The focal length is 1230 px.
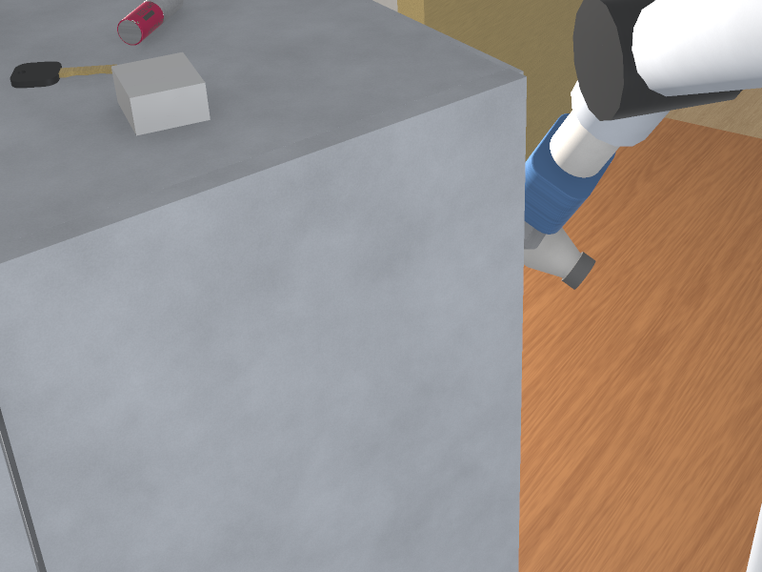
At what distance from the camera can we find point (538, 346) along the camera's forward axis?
148.6 centimetres

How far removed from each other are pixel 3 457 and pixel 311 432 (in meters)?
0.157

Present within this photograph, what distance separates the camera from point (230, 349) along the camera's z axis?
21.14 inches

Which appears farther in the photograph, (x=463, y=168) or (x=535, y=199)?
(x=535, y=199)

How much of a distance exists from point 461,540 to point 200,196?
11.76 inches

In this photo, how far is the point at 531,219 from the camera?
957mm

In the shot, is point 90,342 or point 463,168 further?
point 463,168

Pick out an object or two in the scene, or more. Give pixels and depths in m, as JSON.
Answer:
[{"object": "block", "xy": [160, 93], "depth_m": 0.533}]

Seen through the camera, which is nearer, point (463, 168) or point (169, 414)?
point (169, 414)

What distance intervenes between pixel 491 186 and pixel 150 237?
0.582 feet

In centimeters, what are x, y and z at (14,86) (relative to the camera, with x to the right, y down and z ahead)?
(-17.6, -9.6, 58.8)

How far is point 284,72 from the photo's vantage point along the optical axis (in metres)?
0.588

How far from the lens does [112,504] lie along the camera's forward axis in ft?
1.760

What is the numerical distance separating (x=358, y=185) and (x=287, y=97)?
0.060 metres

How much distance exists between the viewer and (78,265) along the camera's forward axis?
1.554 feet

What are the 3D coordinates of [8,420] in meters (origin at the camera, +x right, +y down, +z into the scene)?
(-0.148, 0.053, 0.486)

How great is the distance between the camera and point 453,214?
0.581 m

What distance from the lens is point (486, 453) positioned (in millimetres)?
677
